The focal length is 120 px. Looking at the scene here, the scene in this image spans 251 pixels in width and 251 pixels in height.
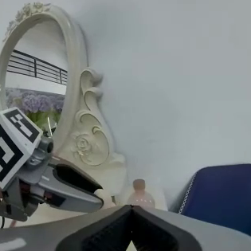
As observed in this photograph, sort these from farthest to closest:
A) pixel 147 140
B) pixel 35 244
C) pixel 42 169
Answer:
pixel 147 140 > pixel 42 169 > pixel 35 244

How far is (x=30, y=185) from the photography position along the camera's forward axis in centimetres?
12.1

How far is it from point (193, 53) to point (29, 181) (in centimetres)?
47.9

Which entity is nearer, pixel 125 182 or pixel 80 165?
pixel 125 182

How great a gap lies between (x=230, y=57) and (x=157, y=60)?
0.255 meters

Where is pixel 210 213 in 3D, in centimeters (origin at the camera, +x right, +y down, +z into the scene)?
(29.7, 29.4, 28.7)

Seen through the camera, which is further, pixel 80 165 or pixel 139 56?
pixel 80 165

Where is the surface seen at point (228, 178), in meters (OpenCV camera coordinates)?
(0.370, 0.172, 0.315)

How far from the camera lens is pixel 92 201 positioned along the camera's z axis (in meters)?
0.149

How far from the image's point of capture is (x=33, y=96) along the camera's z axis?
0.273 metres

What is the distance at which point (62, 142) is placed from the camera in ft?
1.287

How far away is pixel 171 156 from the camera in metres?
0.375

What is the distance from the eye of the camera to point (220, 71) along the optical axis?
1.042ft

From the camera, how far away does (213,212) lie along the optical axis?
0.284 metres

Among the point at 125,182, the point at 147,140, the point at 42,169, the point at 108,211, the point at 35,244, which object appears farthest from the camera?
the point at 147,140

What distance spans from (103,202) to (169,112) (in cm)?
30.4

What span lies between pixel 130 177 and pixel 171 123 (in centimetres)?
23.6

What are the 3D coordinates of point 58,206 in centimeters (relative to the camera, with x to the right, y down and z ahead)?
(-9.7, 11.0, 13.3)

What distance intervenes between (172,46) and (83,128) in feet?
1.220

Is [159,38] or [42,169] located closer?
[42,169]

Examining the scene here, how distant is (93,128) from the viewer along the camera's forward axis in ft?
1.230

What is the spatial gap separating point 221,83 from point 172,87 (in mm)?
170

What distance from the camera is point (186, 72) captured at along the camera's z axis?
33.4cm
